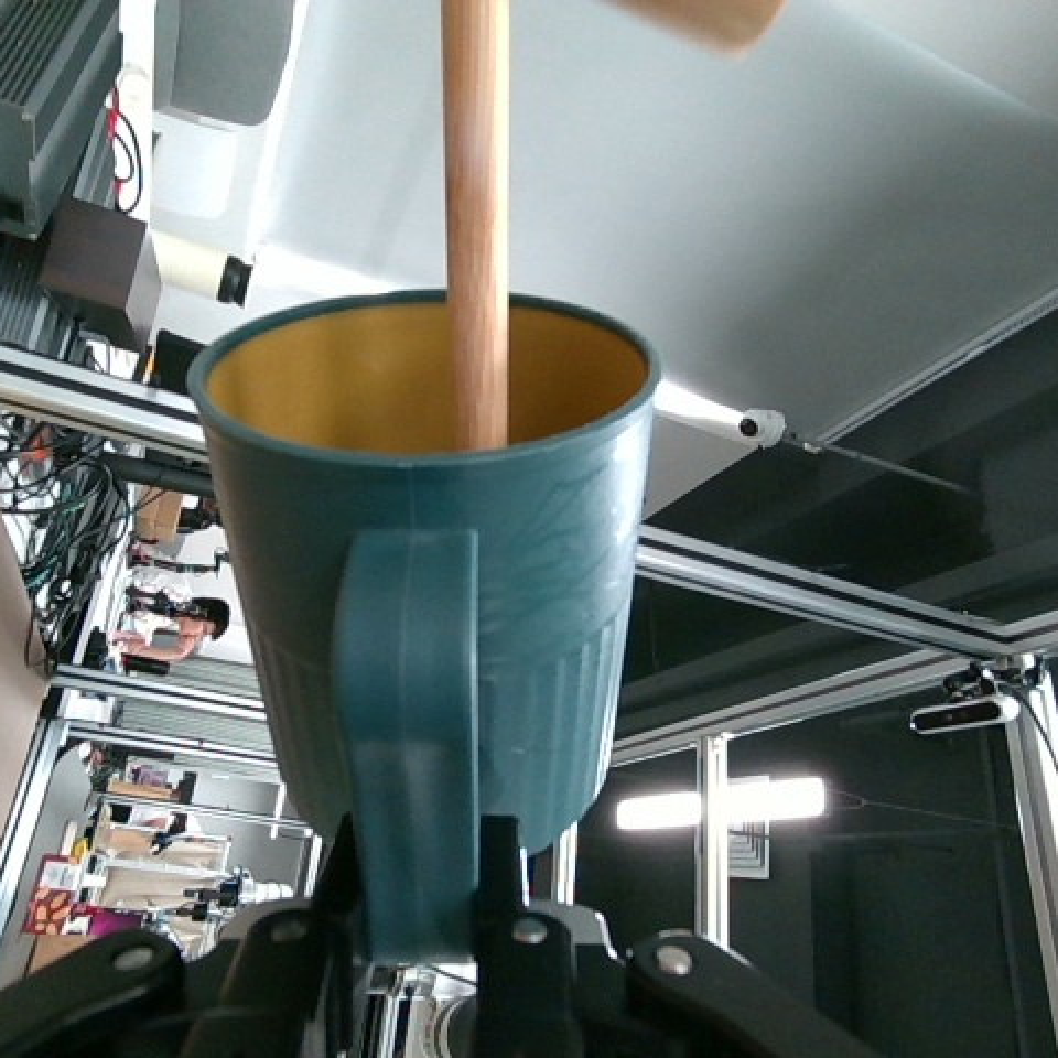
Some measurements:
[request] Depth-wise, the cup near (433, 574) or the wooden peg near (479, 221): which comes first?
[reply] cup
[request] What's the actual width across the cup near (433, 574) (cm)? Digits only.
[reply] 6.3
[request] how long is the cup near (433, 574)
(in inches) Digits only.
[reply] 4.5
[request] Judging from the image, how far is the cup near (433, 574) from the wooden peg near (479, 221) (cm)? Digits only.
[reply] 5.9
